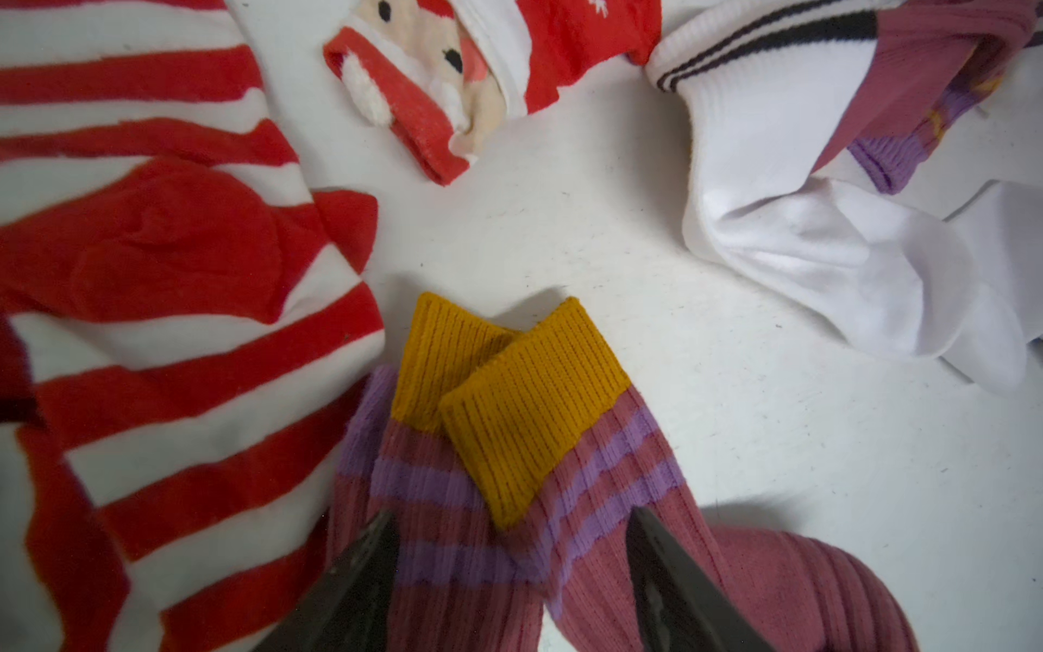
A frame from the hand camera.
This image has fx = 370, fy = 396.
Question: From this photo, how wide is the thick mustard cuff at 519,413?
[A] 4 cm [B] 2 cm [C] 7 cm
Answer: [A]

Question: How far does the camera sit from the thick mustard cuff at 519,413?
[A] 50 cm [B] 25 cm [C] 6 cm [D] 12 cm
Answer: [D]

